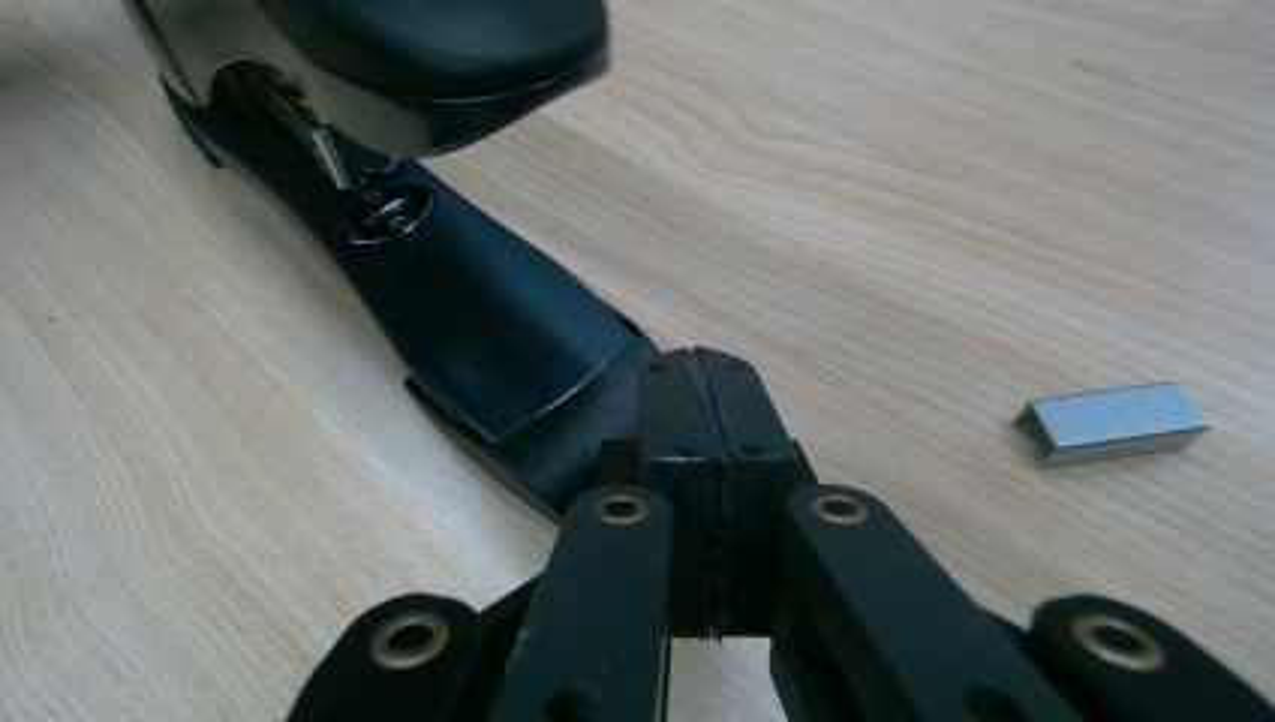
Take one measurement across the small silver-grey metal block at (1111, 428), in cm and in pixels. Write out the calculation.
Physical span ≈ 1.4 cm
Endpoints: (1107, 393), (1115, 456)
Span in the image = sqrt((1115 - 1107)^2 + (456 - 393)^2) = 64 px
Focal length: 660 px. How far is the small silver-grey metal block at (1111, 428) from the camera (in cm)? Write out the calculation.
Distance from the camera = focal length * physical span / span in the image = 660 * 1.4 / 64 = 14.4 cm
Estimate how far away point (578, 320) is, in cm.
16.0
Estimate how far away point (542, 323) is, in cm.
16.0
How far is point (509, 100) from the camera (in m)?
0.074
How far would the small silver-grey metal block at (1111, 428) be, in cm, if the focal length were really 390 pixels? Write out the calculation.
Distance from the camera = focal length * physical span / span in the image = 390 * 1.4 / 64 = 8.5 cm
